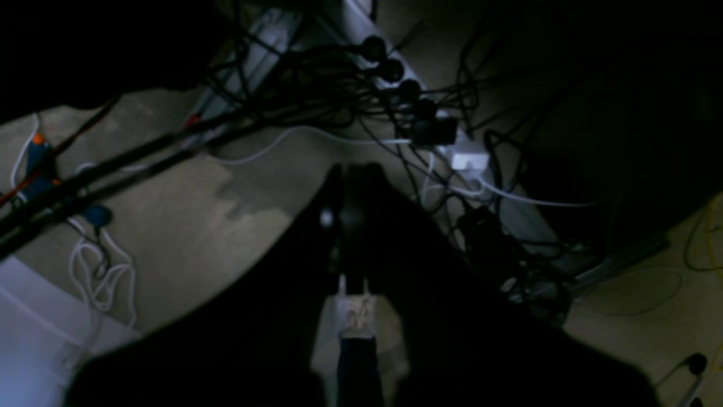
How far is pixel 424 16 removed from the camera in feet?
0.731
